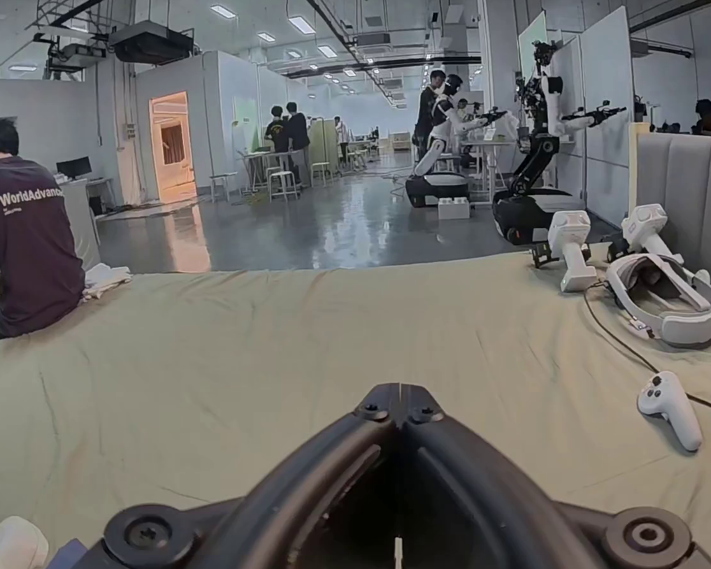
I'm trying to figure out how much farther back the spot at (427,226) is than the spot at (166,483). Any idea? Answer in metres. Roughly is fine.

2.9 m

How far does the camera sit from the spot at (385,457)? Answer in metres. Roughly is fine.

0.1 m

From where this photo was taken, how far away is the spot at (167,316)? Answer in metres. Roughly is fine.

0.9 m

